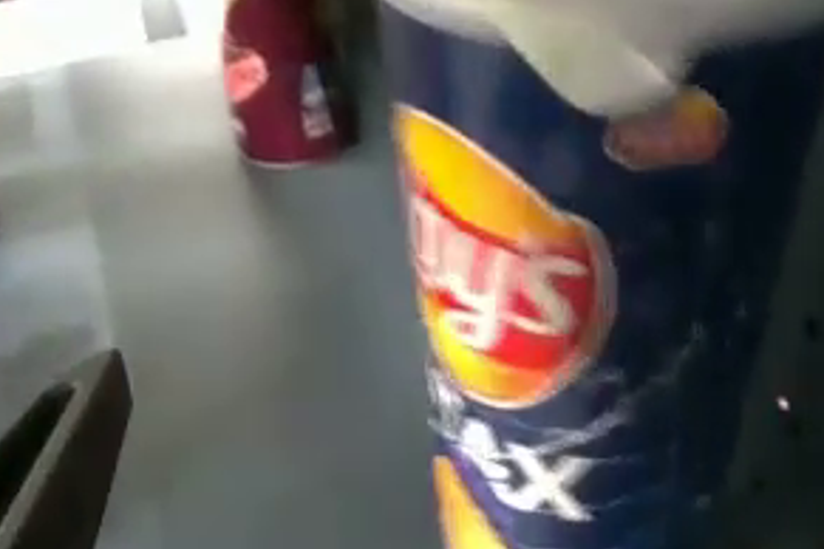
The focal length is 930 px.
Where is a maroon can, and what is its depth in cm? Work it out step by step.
Pixel: (287, 74)
Opposite edges: (224, 41), (324, 20)
Apparent size = sqrt((324 - 224)^2 + (41 - 20)^2) = 102 px
True size: about 5.3 cm
Depth = focal length * true size / apparent size = 930 * 5.3 / 102 = 48.3 cm
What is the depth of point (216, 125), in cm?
58.1
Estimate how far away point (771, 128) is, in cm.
13.0
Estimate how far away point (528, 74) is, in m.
0.120
